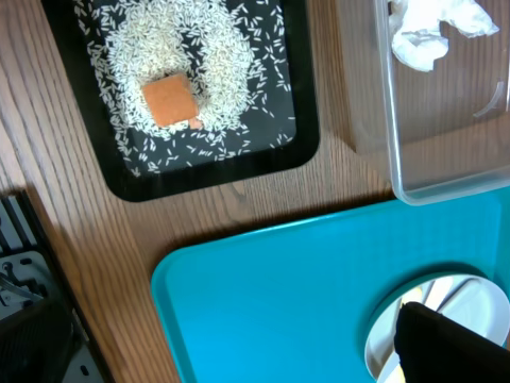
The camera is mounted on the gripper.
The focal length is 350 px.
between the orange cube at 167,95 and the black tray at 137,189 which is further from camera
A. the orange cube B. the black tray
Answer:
B
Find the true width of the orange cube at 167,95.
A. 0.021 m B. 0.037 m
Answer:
B
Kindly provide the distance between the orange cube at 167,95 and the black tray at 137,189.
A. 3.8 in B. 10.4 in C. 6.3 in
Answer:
A
